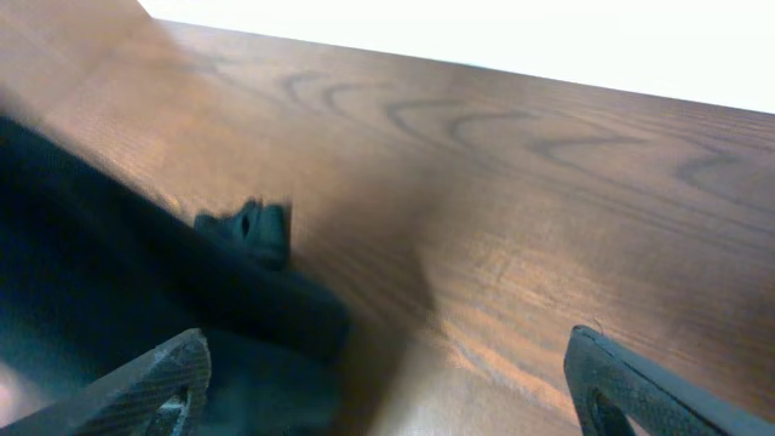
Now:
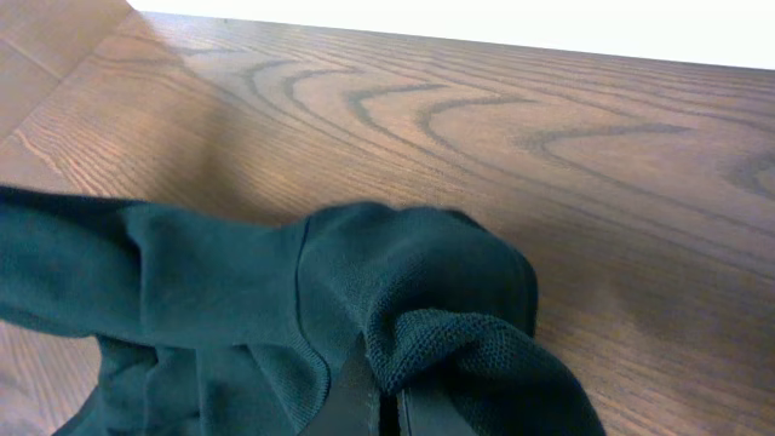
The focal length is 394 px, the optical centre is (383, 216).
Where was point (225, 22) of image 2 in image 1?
[255, 35]
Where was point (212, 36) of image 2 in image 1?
[244, 47]
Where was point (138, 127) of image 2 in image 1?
[179, 126]
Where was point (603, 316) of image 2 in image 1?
[595, 268]
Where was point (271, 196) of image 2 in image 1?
[324, 186]
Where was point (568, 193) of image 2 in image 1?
[566, 184]
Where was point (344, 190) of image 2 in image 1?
[389, 182]
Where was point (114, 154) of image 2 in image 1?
[157, 149]
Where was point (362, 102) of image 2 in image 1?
[398, 112]
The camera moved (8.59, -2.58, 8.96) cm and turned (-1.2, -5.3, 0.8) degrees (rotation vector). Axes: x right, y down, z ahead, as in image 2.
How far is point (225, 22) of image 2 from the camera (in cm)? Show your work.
Match in image 1: (255, 35)
Lens distortion: small
Corrected for the turn = (255, 35) rotated by (1.2, 5.3, -0.8) degrees = (291, 31)
Disparity in x = 291 - 225 = 66 px
Pixels from centre = 291 - 383 = -92 px
Depth = (focal length * move right - pixels from centre * move ahead) / disparity = (394 * 8.59 - (-92) * 8.96) / 66 = (3384.46 - (-824.32)) / 66 = 4208.78 / 66 = 63.8 cm
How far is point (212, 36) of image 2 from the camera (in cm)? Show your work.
Match in image 1: (244, 47)
Lens distortion: small
Corrected for the turn = (244, 47) rotated by (1.2, 5.3, -0.8) degrees = (280, 44)
Disparity in x = 280 - 212 = 68 px
Pixels from centre = 280 - 383 = -103 px
Depth = (focal length * move right - pixels from centre * move ahead) / disparity = (394 * 8.59 - (-103) * 8.96) / 68 = (3384.46 - (-922.88)) / 68 = 4307.34 / 68 = 63.3 cm
